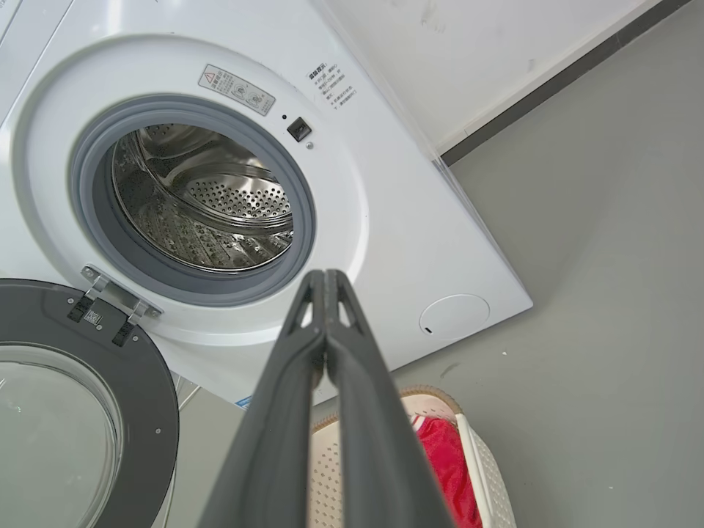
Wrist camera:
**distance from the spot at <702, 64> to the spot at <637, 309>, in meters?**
Just about 0.554 meters.

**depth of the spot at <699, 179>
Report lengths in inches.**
Its depth is about 23.4 inches.

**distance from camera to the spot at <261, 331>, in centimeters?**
I'd say 64.1 centimeters.

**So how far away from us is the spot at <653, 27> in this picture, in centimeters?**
Maybe 86.9 centimeters.

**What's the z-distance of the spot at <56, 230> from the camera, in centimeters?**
49.7 centimeters.

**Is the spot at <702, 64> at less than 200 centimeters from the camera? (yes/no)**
yes

